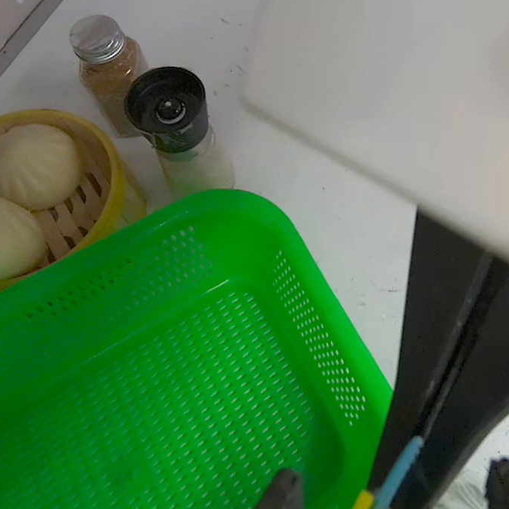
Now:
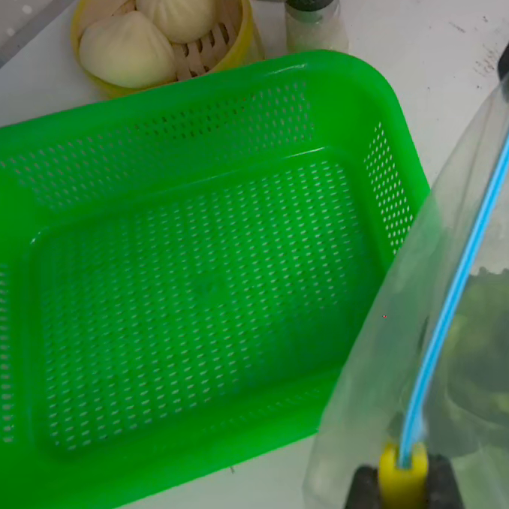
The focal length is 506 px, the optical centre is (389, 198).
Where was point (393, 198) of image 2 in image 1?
[310, 323]
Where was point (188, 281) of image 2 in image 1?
[103, 474]
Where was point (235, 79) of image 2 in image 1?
[114, 246]
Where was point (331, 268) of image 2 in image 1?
[261, 408]
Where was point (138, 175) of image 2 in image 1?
[22, 372]
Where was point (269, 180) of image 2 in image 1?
[176, 331]
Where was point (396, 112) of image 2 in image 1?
[294, 239]
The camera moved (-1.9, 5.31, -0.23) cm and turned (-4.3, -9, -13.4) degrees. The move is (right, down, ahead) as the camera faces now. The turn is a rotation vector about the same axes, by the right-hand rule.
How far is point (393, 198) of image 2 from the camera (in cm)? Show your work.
In image 1: (310, 323)
Lens distortion: small, but non-square pixels can throw off triangulation
Depth ≈ 41.9 cm
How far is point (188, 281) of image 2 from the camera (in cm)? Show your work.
In image 1: (103, 474)
Lens distortion: small, but non-square pixels can throw off triangulation
Depth ≈ 44.1 cm
